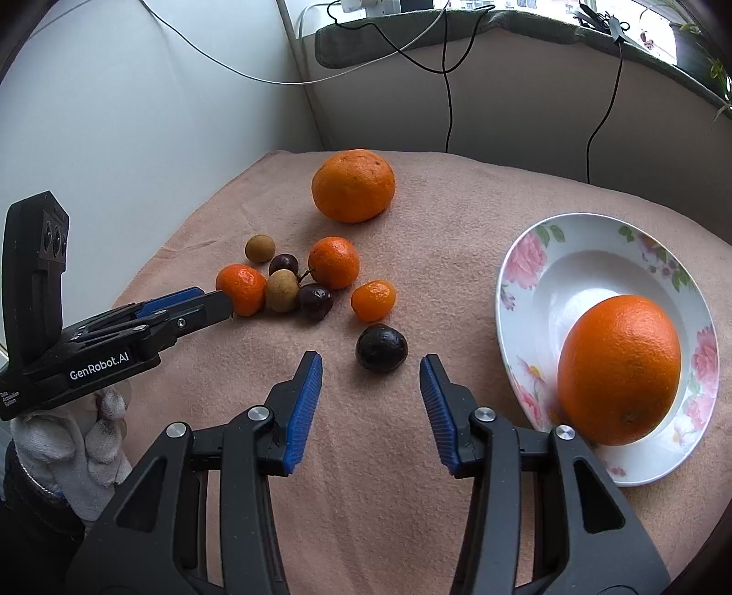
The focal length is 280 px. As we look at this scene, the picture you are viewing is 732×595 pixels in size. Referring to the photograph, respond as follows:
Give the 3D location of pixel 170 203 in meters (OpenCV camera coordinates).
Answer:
(-0.250, -0.108, 0.283)

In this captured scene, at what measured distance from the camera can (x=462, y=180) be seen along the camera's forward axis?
0.829 ft

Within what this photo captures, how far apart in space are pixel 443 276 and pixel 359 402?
0.099m

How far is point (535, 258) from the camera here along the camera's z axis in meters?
0.151

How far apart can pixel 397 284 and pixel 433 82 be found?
342mm

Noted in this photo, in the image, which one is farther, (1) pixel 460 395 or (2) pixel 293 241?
(2) pixel 293 241

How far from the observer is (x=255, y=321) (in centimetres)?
19.2

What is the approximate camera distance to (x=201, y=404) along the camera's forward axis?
0.505ft

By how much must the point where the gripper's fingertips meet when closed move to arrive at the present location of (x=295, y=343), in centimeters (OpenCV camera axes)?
(-4.7, -0.2, 4.4)

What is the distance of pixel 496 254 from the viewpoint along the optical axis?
0.613 feet

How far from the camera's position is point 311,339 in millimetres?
174

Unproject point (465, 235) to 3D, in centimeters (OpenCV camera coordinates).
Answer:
(7.6, -4.1, 20.6)

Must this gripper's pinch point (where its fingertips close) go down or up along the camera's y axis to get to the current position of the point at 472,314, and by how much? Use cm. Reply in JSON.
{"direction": "up", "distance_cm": 2.1}

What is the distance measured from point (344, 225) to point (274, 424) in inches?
7.69

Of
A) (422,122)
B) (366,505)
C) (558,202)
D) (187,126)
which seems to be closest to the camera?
(366,505)

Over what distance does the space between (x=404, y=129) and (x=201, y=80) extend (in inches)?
12.91

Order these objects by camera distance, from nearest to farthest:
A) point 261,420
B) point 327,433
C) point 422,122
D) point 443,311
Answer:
point 261,420 → point 327,433 → point 443,311 → point 422,122

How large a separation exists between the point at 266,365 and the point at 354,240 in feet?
0.394

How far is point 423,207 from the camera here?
0.776 feet

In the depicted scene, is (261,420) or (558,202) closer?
(261,420)

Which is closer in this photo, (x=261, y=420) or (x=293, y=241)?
(x=261, y=420)

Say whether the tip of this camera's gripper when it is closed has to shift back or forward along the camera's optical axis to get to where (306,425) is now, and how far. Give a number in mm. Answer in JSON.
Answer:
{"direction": "back", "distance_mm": 45}

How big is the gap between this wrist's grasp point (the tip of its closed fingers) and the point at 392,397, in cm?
2.6

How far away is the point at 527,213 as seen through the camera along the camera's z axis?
0.208m

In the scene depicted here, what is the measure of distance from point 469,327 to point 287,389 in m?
0.112

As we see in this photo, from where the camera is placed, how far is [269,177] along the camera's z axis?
34.6cm

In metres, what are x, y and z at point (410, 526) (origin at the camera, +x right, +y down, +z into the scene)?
(0.019, 0.109, 0.094)
